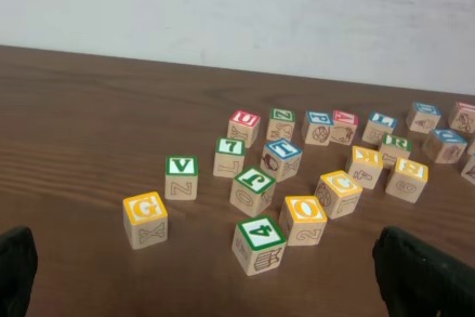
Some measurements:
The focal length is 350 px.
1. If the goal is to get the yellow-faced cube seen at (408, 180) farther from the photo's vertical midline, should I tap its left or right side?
left
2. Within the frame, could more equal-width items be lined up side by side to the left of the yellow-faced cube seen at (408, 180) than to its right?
yes
